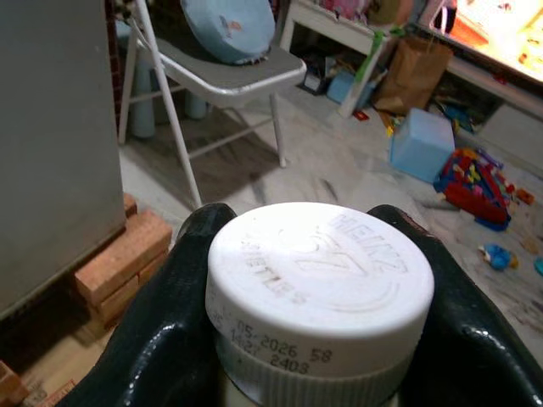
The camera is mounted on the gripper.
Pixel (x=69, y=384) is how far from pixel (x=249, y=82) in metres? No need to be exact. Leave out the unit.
0.79

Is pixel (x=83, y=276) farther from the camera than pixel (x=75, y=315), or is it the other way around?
pixel (x=75, y=315)

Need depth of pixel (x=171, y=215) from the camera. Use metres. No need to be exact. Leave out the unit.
1.05

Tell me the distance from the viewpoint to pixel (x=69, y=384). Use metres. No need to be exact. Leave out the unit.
0.71

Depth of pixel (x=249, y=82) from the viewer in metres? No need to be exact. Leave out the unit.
0.86

